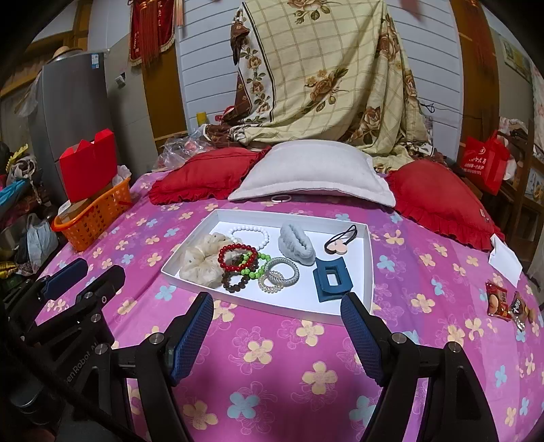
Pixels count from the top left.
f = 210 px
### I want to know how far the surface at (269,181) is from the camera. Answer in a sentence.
The surface at (269,181) sits 0.521 metres from the camera.

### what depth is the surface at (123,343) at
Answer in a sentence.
The range from the camera to the surface at (123,343) is 0.242 metres.

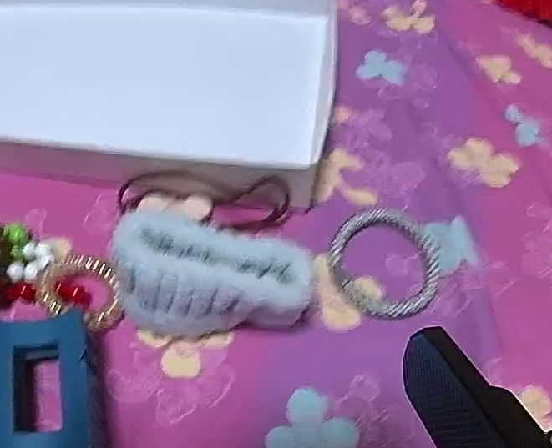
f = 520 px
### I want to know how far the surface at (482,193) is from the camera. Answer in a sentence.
The surface at (482,193) sits 0.280 metres from the camera.

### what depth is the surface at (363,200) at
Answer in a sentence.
The range from the camera to the surface at (363,200) is 0.274 metres.

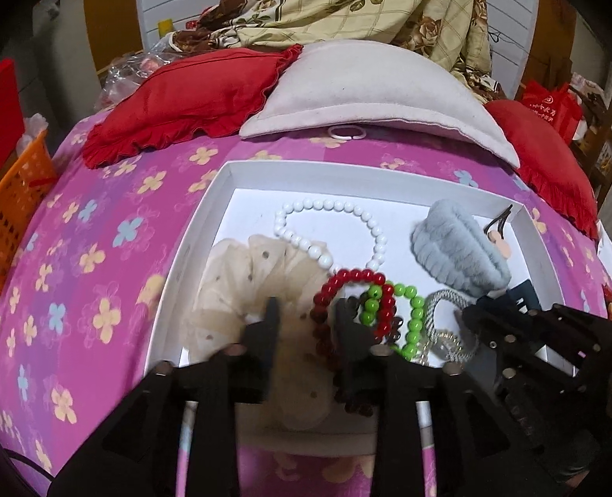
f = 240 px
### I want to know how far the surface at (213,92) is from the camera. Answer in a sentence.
The surface at (213,92) sits 0.276 metres from the camera.

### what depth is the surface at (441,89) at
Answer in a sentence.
The range from the camera to the surface at (441,89) is 0.238 metres.

